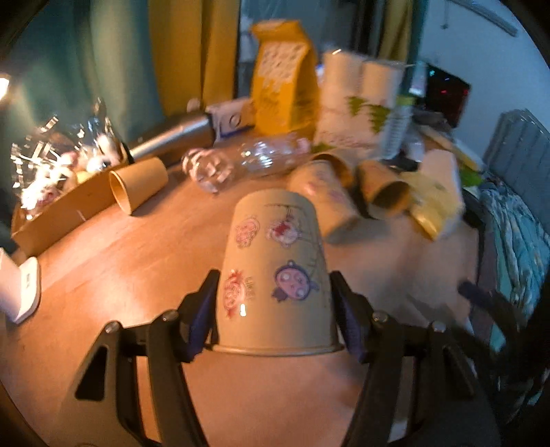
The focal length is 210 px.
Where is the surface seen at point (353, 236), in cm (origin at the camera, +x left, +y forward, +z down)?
(-10.4, 26.4, 1.6)

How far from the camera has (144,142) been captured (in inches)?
11.29

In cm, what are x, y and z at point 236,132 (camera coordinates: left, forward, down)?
(8.5, 44.0, -20.6)

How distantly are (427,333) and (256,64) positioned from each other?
1.669 feet

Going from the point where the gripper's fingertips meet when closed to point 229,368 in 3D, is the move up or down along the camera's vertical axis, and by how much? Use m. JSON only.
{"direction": "down", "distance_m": 0.090}

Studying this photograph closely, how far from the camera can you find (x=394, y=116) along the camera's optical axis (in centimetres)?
32.4

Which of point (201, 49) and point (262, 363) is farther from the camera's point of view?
point (201, 49)

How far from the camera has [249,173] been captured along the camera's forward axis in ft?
1.05

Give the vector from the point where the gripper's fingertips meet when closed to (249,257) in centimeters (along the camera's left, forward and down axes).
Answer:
(1.0, -4.1, -2.0)

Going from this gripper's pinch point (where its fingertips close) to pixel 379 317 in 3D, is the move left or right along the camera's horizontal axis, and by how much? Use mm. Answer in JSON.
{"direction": "right", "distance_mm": 43}

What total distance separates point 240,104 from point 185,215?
290 mm

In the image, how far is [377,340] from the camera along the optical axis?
0.06 m

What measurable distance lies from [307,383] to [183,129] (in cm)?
39.2

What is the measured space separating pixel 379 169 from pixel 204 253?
264 millimetres

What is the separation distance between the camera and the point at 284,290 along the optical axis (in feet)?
0.26

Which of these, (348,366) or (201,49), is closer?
(348,366)

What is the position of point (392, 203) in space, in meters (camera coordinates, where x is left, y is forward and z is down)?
(-0.186, 0.295, -0.034)

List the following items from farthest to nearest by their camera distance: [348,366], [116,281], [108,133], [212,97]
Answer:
[212,97]
[108,133]
[116,281]
[348,366]

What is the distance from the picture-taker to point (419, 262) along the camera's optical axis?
0.24 metres

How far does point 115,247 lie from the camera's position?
0.723 feet

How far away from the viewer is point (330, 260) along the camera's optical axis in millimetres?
238

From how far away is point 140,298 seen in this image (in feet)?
0.60

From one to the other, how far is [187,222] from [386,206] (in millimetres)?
294

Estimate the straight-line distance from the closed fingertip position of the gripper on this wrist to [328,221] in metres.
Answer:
0.11

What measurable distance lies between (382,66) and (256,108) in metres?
0.29

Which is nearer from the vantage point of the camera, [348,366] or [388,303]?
[348,366]

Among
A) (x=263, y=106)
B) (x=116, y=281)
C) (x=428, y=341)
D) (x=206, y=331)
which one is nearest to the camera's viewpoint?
(x=428, y=341)
